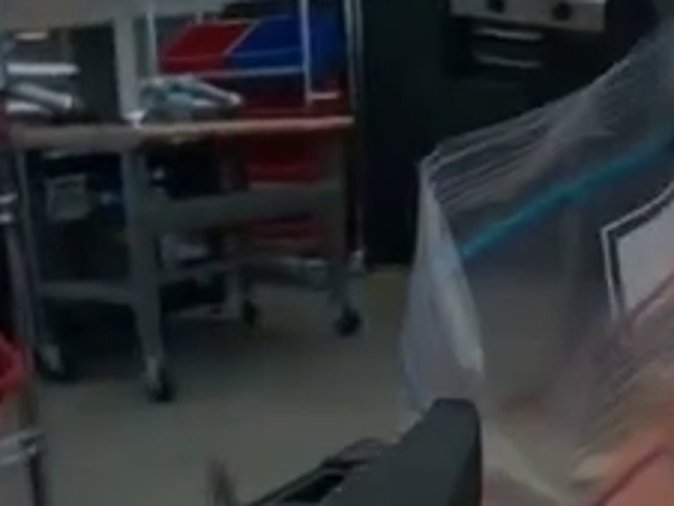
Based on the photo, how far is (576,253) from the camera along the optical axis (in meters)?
0.16

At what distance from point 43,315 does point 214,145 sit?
0.94 m

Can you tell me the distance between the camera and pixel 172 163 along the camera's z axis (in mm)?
4092

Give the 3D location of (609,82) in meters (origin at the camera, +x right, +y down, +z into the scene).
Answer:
(0.049, -0.031, 0.170)

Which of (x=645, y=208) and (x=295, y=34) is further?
(x=295, y=34)

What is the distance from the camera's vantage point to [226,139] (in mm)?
4134

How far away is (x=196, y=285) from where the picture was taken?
4.16 m

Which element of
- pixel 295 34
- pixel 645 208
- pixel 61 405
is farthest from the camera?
pixel 295 34

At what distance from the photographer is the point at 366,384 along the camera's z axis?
11.642ft

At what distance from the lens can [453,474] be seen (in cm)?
8.4

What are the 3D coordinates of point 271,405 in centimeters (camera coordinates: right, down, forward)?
(-21.3, 52.3, 339.8)

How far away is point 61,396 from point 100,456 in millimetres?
720

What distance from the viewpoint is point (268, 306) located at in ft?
16.12

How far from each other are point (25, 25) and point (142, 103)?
62.5 centimetres

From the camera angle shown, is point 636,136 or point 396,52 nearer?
point 636,136

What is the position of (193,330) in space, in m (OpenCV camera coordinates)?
(-0.626, 0.352, 4.535)

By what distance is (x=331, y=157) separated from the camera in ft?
13.94

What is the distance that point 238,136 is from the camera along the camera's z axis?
4065 millimetres

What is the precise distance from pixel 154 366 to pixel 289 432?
72.9 cm

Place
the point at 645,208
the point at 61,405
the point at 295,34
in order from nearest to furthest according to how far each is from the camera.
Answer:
1. the point at 645,208
2. the point at 61,405
3. the point at 295,34

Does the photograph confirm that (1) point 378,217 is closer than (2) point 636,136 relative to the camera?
No

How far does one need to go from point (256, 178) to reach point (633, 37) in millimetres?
4067

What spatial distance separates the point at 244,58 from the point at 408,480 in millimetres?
4980
